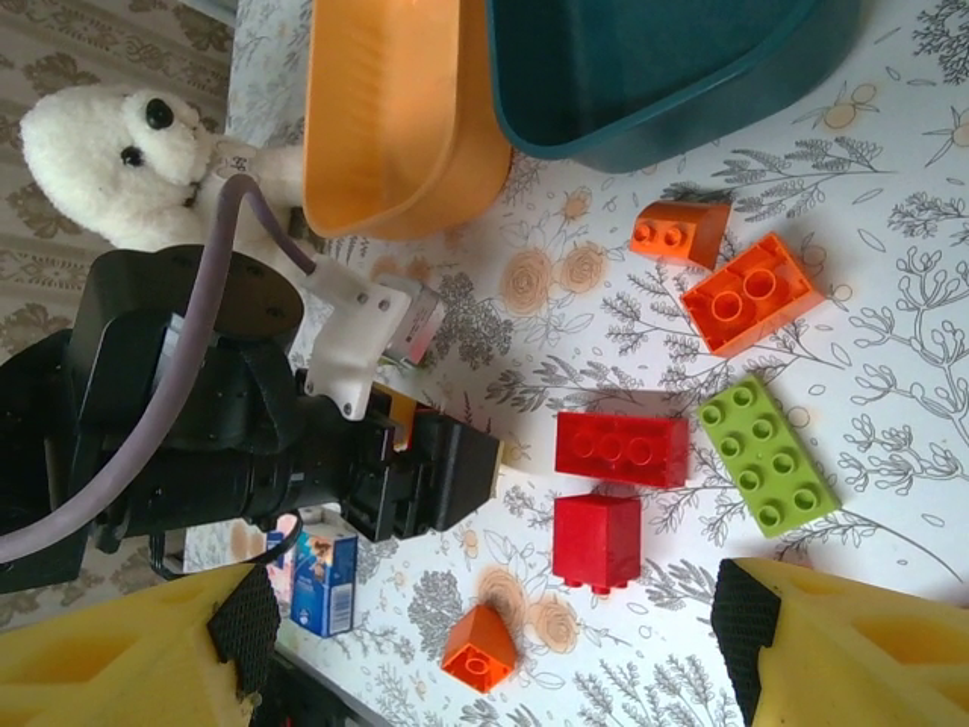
After exchanging the two side halves of this picture, would the left half contain the red block at column 638, row 450?
Yes
Using column numbers that increase to the right, is the column of the red block at column 638, row 450 the bigger number compared with the light green lego at column 785, row 492?
No
